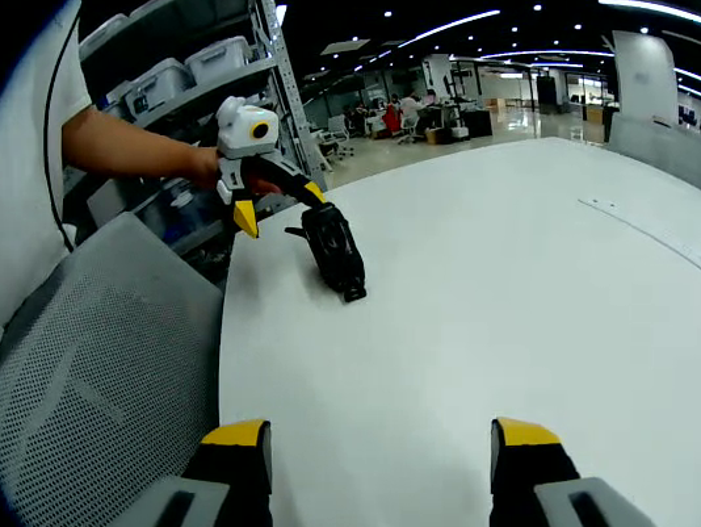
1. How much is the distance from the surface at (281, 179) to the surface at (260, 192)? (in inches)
roughly 1.8in
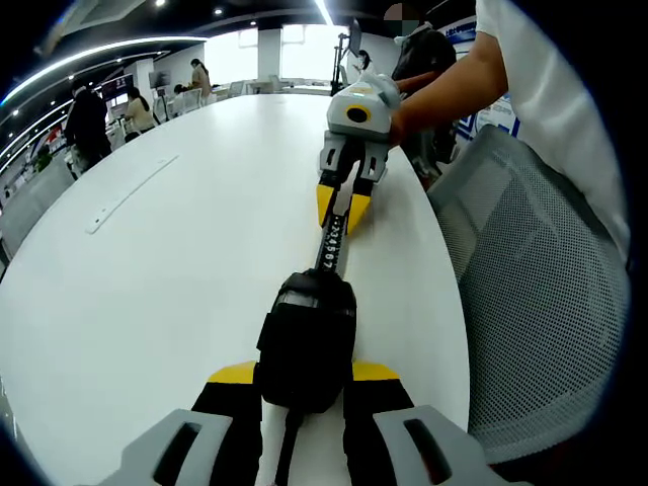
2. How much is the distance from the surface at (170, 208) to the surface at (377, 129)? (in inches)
roughly 12.4in
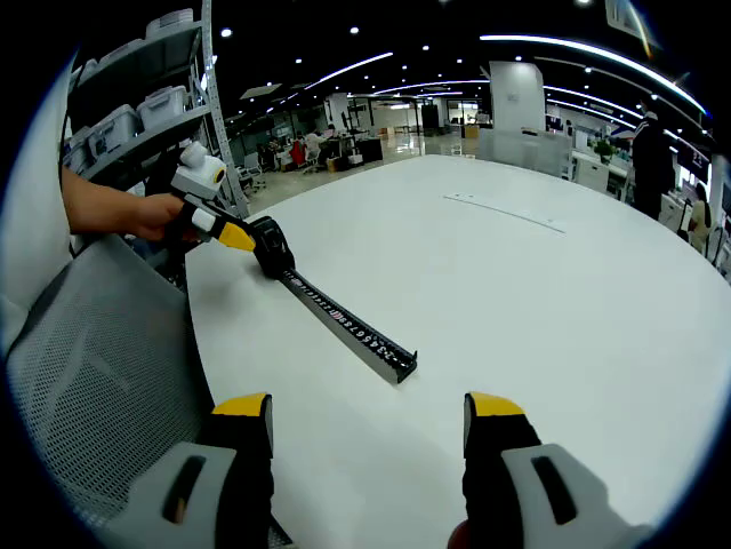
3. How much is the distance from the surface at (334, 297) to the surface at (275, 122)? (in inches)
roughly 263.8in
